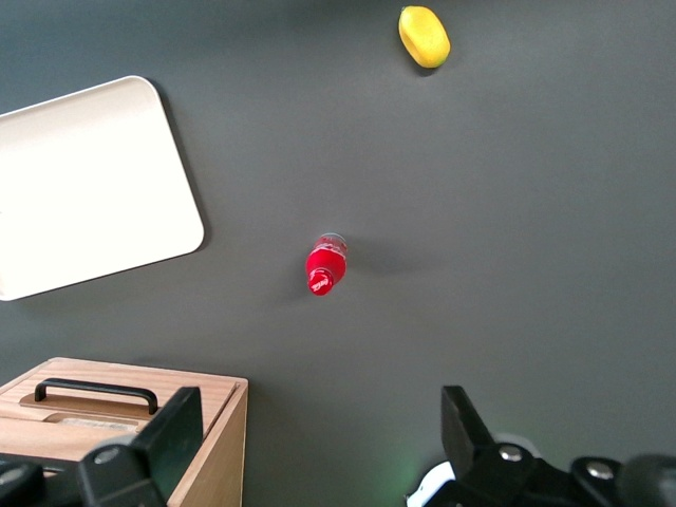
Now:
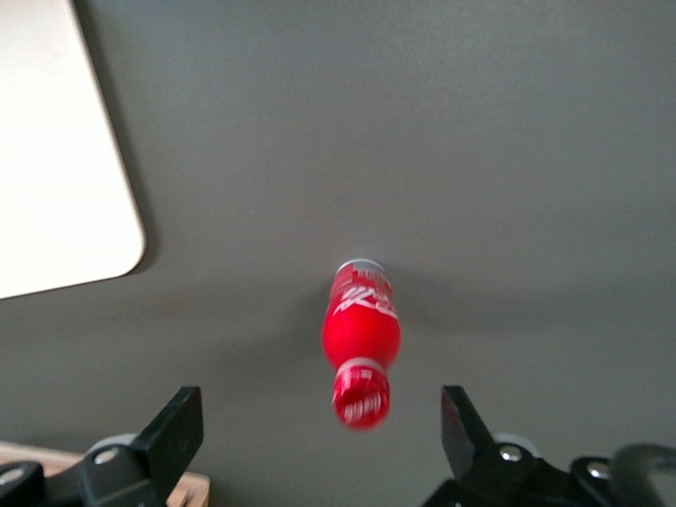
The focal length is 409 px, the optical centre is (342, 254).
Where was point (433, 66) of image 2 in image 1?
[361, 121]
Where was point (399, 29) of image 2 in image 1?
[340, 103]
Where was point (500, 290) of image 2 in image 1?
[413, 247]
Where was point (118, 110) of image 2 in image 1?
[186, 157]
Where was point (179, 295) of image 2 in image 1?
[224, 262]
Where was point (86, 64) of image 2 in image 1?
[167, 133]
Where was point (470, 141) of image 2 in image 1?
[386, 161]
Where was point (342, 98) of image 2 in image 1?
[312, 143]
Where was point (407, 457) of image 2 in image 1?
[368, 356]
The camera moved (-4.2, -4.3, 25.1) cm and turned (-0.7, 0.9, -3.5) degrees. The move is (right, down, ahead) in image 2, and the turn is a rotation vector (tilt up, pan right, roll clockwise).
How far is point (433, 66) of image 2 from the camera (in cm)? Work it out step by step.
Match in image 1: (361, 121)
Lens distortion: small
Without the rotation = (361, 121) rotated by (0.7, -0.9, 3.5) degrees = (363, 117)
Disparity in x = 363 - 433 = -70 px
Pixels from centre = 363 - 342 = 21 px
Depth = (focal length × move right - pixels from centre × move ahead) / disparity = (409 × (-4.2) - 21 × 25.1) / (-70) = (-1717.8 - 527.1) / (-70) = -2244.9 / (-70) = 32.1 cm
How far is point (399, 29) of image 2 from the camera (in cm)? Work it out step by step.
Match in image 1: (340, 103)
Lens distortion: small
Without the rotation = (340, 103) rotated by (0.7, -0.9, 3.5) degrees = (343, 97)
Disparity in y = 97 - 29 = 68 px
Pixels from centre = 97 - 254 = -157 px
Depth = (focal length × move down - pixels from centre × move ahead) / disparity = (409 × (-4.3) - (-157) × 25.1) / 68 = (-1758.7 - (-3940.7)) / 68 = 2182 / 68 = 32.1 cm
